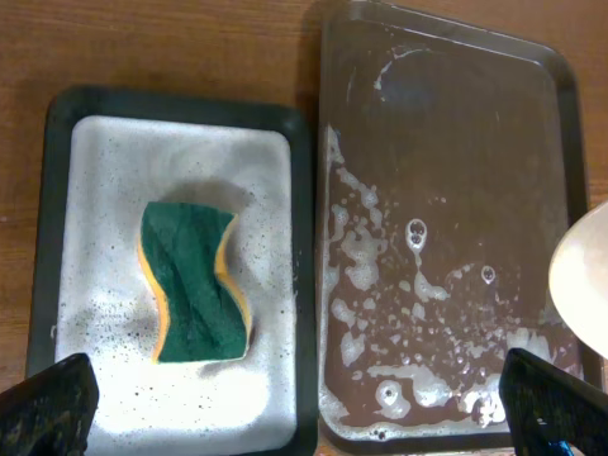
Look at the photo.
### Between the spot at pixel (392, 31) and the spot at pixel (94, 114), what's closest to the camera?
The spot at pixel (94, 114).

### Need to know the nearer one: the spot at pixel (378, 113) or the spot at pixel (20, 310).
The spot at pixel (20, 310).

### Estimate how far from the lens the spot at pixel (57, 24) is. Give it in centimeters.
Approximately 32.8 cm.

### Find the distance between the spot at pixel (303, 278) and the camera. Give it in centimeters.
Approximately 34.1 cm.

### What's the camera depth reading for the spot at pixel (32, 183)? Give it in centimeters.
Approximately 30.1 cm.

### What is the direct line distance between the spot at pixel (57, 24) and the spot at pixel (94, 114)? Give it in centimeters.
Approximately 8.6 cm.

